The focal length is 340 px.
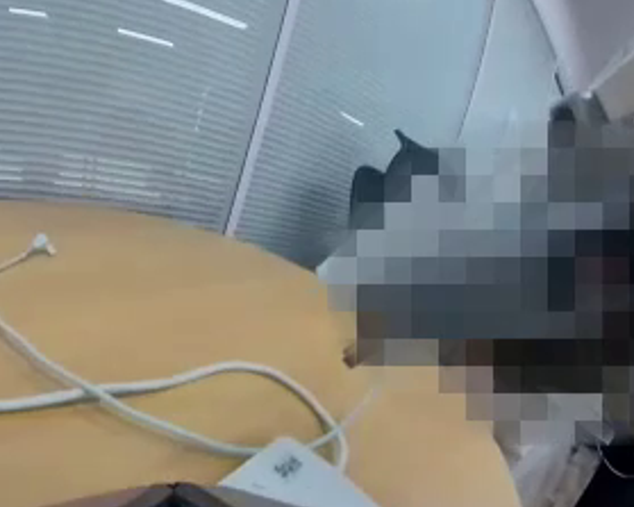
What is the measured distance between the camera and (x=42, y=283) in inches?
12.19

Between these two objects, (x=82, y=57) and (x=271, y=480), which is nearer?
(x=271, y=480)

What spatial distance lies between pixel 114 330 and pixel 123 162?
2.029 ft

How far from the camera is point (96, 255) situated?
44.7 centimetres

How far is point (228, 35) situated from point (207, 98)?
0.573ft

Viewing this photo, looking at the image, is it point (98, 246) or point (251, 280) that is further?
point (251, 280)

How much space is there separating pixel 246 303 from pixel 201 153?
0.562 m

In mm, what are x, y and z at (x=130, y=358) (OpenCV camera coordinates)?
(-160, 92, 261)

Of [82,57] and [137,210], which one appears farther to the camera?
[137,210]

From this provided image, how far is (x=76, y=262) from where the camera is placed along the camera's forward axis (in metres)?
0.396

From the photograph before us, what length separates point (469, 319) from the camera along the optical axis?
11.5 centimetres

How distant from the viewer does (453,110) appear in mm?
1605

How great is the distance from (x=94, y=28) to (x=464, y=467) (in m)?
0.989

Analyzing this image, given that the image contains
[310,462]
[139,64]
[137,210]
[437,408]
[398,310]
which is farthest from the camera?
[137,210]

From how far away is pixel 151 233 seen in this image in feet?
2.191

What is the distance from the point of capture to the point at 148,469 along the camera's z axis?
0.166m

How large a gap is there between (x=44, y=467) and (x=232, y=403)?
16.4 centimetres

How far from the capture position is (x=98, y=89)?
25.72 inches

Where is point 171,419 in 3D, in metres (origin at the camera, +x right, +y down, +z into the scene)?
(-0.100, 0.122, 0.216)

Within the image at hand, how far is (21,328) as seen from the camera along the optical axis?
22.4 centimetres

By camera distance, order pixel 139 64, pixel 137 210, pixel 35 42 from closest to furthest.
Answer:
pixel 35 42 < pixel 139 64 < pixel 137 210

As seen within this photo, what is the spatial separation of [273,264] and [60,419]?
61.0 cm

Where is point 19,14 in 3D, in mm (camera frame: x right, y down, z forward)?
(-537, -546, 476)
